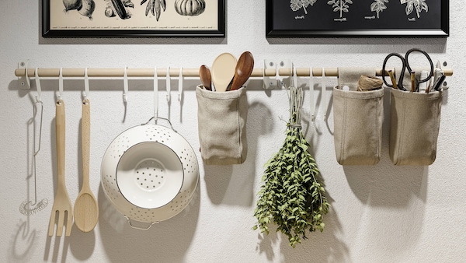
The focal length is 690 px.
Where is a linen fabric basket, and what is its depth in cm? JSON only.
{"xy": [357, 119], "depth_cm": 155.0}
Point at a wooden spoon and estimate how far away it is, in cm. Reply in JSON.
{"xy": [85, 192], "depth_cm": 162.9}
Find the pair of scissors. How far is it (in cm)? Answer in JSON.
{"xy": [404, 69], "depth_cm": 157.6}
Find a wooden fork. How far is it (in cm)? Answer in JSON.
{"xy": [62, 191], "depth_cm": 163.0}
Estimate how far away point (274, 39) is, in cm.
164.5
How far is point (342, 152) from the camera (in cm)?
157.1
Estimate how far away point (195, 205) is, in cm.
165.5
